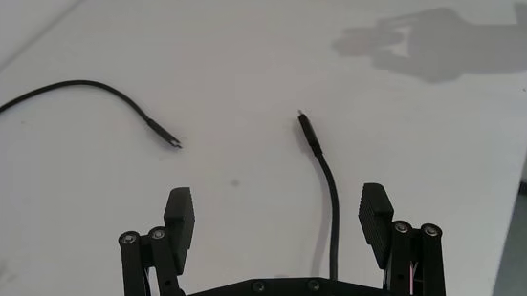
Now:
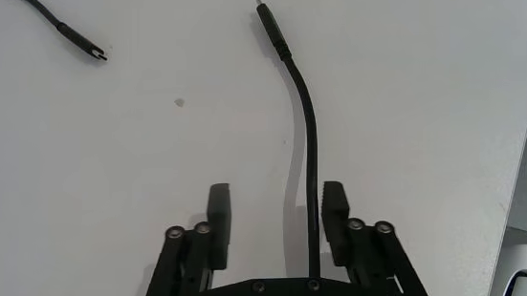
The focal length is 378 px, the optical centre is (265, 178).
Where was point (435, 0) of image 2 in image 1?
[441, 116]
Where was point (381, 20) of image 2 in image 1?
[396, 129]
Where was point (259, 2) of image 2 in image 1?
[300, 113]
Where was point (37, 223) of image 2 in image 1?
[115, 271]
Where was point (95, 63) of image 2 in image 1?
[172, 150]
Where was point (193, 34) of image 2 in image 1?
[248, 133]
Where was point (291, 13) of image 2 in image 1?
[325, 121]
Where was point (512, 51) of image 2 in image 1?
[503, 159]
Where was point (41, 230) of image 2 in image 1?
[118, 277]
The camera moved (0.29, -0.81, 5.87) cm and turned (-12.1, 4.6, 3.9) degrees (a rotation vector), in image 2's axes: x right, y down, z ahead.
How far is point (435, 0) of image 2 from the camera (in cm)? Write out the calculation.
In image 1: (441, 116)
Lens distortion: small
Without the rotation = (441, 116) rotated by (12.1, -4.6, -3.9) degrees = (407, 22)
Parallax in x = 407 − 435 = -28 px
Pixels from centre = 407 − 265 = 142 px
Depth = (focal length × move right − pixels from centre × move ahead) ÷ parallax = (378 × 0.29 − 142 × 5.87) ÷ (-28) = (109.62 − 833.54) ÷ (-28) = -723.92 ÷ (-28) = 25.9 cm
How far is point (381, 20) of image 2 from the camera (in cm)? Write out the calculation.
In image 1: (396, 129)
Lens distortion: small
Without the rotation = (396, 129) rotated by (12.1, -4.6, -3.9) degrees = (362, 38)
Parallax in x = 362 − 381 = -19 px
Pixels from centre = 362 − 265 = 97 px
Depth = (focal length × move right − pixels from centre × move ahead) ÷ parallax = (378 × 0.29 − 97 × 5.87) ÷ (-19) = (109.62 − 569.39) ÷ (-19) = -459.77 ÷ (-19) = 24.2 cm
